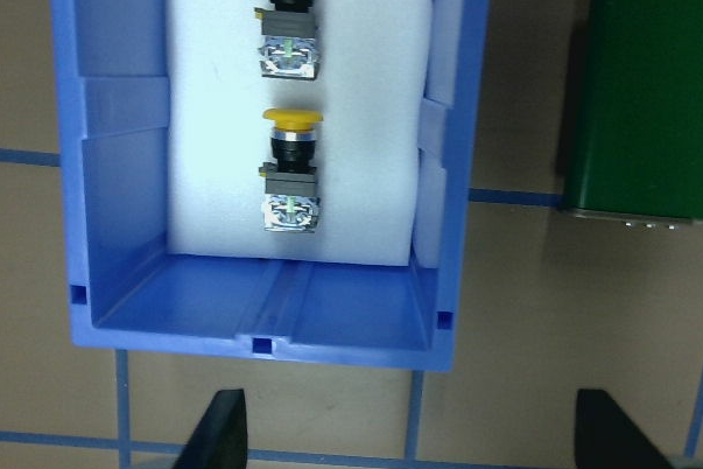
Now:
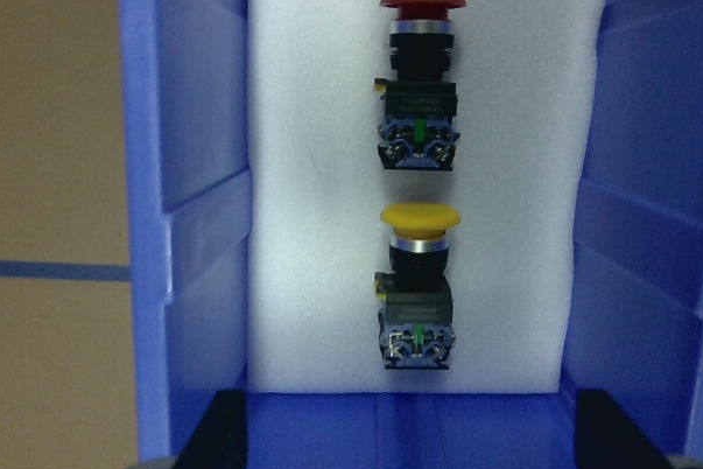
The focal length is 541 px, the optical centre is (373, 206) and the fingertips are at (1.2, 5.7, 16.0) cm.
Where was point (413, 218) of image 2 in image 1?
[286, 115]
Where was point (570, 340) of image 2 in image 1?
[417, 226]
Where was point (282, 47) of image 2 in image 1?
out of view
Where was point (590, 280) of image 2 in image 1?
[430, 180]
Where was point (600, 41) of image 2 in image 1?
out of view
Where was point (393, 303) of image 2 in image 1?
[271, 180]
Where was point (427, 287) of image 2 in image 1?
[298, 170]
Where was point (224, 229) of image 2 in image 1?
[139, 109]
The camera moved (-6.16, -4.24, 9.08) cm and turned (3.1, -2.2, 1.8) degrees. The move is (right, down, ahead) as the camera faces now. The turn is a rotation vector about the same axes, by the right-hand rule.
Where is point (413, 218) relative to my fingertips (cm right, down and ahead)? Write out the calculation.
Match in image 1: (286, 115)
Lens distortion: small
Without the rotation = (286, 115) rotated by (-3.1, 2.2, -1.8) degrees = (305, 148)
Disparity in x = 305 - 413 = -108 px
Pixels from centre = 305 - 373 = -68 px
Depth = (focal length * move right - pixels from centre * move ahead) / disparity = (541 * (-6.16) - (-68) * 9.08) / (-108) = (-3332.56 - (-617.44)) / (-108) = -2715.12 / (-108) = 25.1 cm
Right of the camera = (x - centre x) * depth / focal length = (413 - 373) * 25.1 / 541 = 1.9 cm
Down from the camera = (y - centre y) * depth / focal length = (218 - 206) * 25.1 / 541 = 0.6 cm
From the fingertips = (right, down, depth) - fingertips = (1.9, 0.6, 25.1) - (1.2, 5.7, 16.0) = (0.7, -5.1, 9.1) cm
If I closed now, would that point be between the fingertips? no
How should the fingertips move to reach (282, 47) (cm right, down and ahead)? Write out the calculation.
Match in image 1: out of view, so can't triangulate
Estimated depth ≈ 26.3 cm
Right of the camera = (x - centre x) * depth / focal length = (282 - 373) * 26.3 / 541 = -4.4 cm
Down from the camera = (y - centre y) * depth / focal length = (47 - 206) * 26.3 / 541 = -7.7 cm
From the fingertips = (right, down, depth) - fingertips = (-4.4, -7.7, 26.3) - (1.2, 5.7, 16.0) = (-5.6, -13.4, 10.3) cm
If I closed now, would that point be between the fingertips? no
